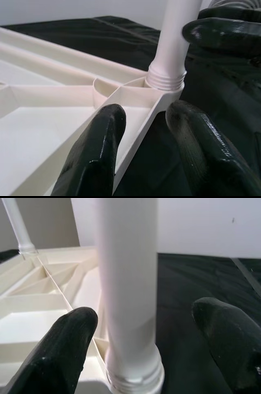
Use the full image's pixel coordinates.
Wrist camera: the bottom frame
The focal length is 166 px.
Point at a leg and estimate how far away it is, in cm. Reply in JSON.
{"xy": [128, 287], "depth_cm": 9.0}
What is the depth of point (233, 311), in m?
0.07
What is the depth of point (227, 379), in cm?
6.9
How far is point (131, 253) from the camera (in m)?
0.08
